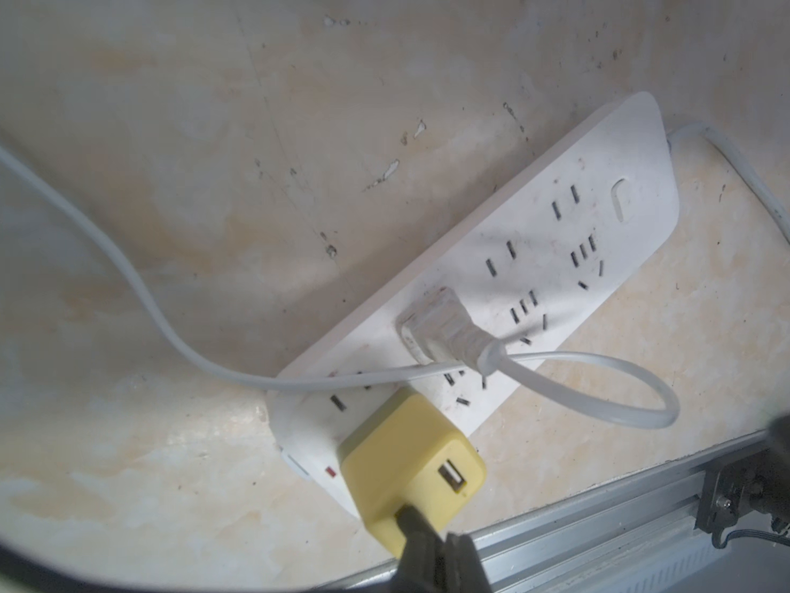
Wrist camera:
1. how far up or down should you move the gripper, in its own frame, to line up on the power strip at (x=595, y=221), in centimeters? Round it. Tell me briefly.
It's 5 centimeters up.
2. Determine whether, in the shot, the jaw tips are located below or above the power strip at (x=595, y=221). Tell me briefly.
In the shot, the jaw tips are below the power strip at (x=595, y=221).
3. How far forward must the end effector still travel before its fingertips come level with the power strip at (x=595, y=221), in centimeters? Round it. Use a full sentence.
In the pointing direction, the distance still to close between the jaws and the power strip at (x=595, y=221) is 12 centimeters.
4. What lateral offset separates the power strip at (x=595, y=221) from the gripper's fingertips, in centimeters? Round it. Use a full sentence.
Seen from the wrist camera, the power strip at (x=595, y=221) is offset from the fingertips by 8 centimeters to the right.
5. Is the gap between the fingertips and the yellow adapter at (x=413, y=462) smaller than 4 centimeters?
Yes
